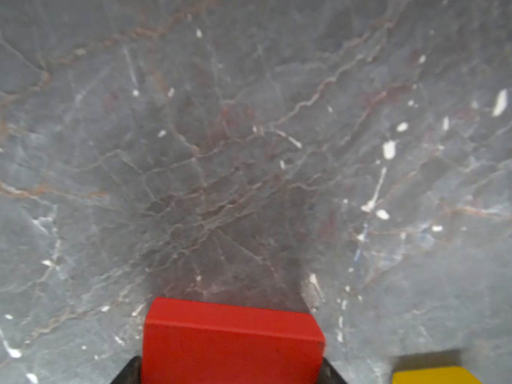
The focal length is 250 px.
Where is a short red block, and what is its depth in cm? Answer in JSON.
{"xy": [221, 353], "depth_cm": 8.3}
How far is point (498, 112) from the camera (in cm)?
8.1
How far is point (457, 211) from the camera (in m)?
0.089
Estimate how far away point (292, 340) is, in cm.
8.3
